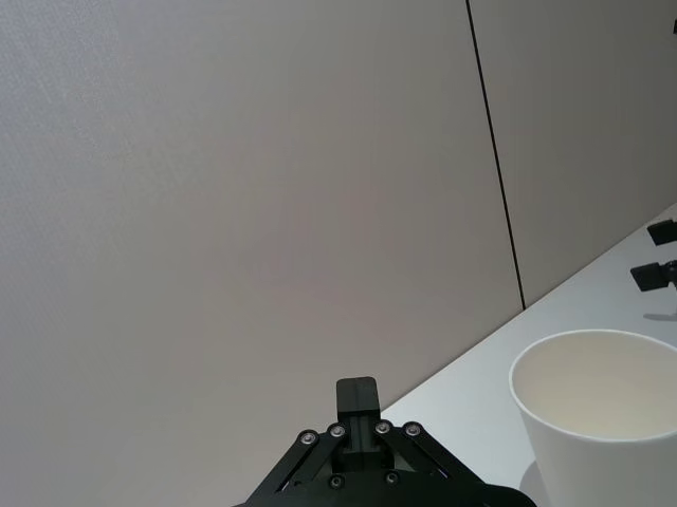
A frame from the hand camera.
the spot at 156,63 depth estimate: 27.4 centimetres
farther from camera (the spot at 483,438 vs the spot at 89,91): the spot at 483,438
the spot at 482,408 distance to camera: 37.4 centimetres
depth difference (the spot at 267,236 farther than the spot at 60,231): 6.9 centimetres
the spot at 390,93 camera depth: 36.9 centimetres
